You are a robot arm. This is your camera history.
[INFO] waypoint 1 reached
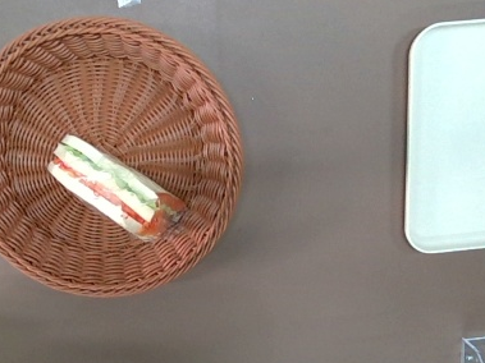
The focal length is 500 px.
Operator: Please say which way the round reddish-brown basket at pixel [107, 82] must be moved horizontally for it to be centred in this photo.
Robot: right
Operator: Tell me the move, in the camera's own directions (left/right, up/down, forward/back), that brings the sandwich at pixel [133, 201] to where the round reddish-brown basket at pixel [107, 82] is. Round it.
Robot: 1 in left; 5 in up; 3 in forward
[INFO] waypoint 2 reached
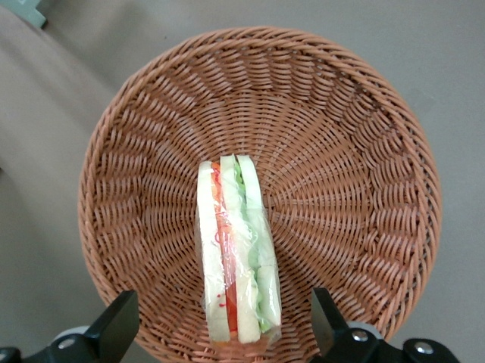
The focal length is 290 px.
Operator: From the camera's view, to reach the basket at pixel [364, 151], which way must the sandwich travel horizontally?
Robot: right
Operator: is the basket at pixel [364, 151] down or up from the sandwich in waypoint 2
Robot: up
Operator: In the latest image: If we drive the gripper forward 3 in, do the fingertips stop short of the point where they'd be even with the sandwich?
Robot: no
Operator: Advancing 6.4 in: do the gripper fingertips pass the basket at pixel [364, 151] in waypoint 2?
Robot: yes
